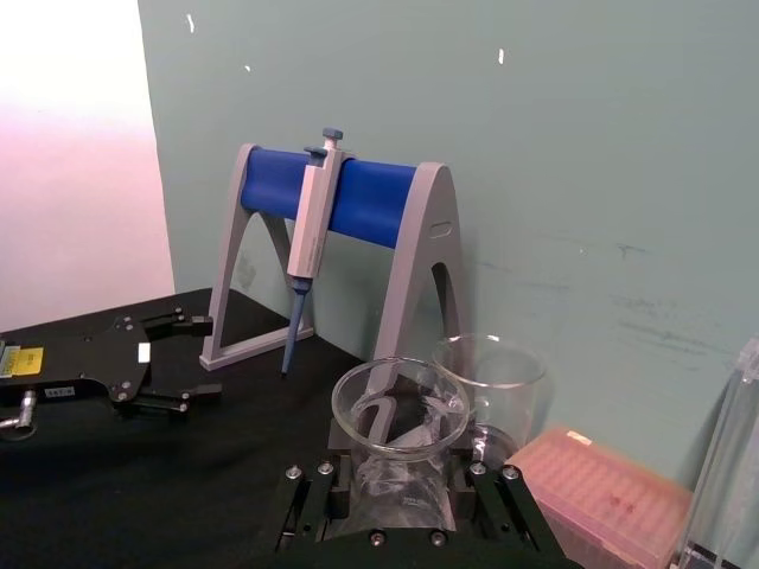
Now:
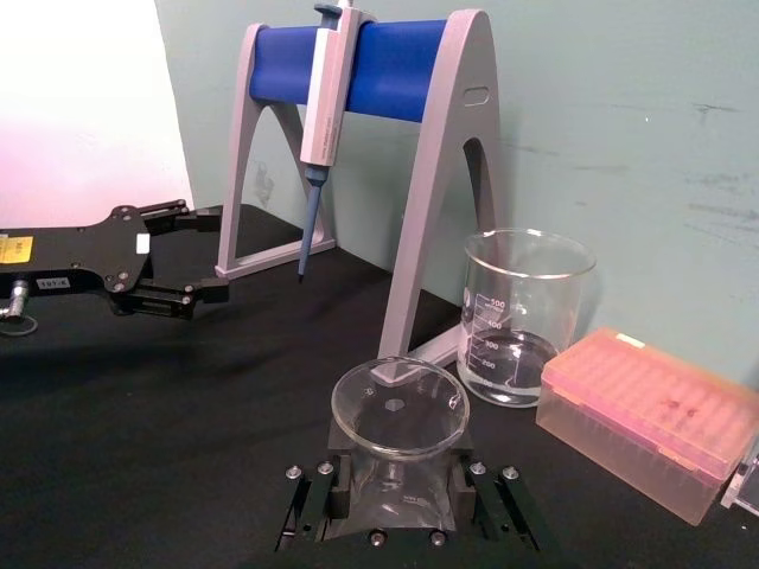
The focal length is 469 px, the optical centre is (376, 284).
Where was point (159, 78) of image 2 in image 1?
[149, 167]
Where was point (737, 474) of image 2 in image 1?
[672, 564]
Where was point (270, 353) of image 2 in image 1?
[253, 447]
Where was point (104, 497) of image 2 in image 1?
out of view
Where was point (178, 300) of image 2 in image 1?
[175, 407]
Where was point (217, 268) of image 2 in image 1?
[201, 358]
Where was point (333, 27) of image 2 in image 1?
[320, 165]
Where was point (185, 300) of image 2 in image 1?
[182, 407]
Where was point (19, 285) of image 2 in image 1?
[29, 395]
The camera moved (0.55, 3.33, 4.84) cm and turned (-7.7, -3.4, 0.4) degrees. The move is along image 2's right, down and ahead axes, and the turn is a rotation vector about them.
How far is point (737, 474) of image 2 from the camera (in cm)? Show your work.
Same point in image 1: (672, 564)
Lens distortion: small
With the camera's turn undone = (672, 564) rotated by (7.7, 3.4, -0.4) degrees = (692, 491)
Disparity in x = 692 - 737 = -45 px
Pixels from centre = 692 - 376 = 316 px
Depth = (focal length * move right - pixels from centre * move ahead) / disparity = (469 * 0.55 - 316 * 4.84) / (-45) = (257.95 - 1529.44) / (-45) = -1271.49 / (-45) = 28.3 cm
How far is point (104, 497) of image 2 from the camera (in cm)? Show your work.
Same point in image 1: out of view, so can't triangulate
Estimated depth: about 28.6 cm
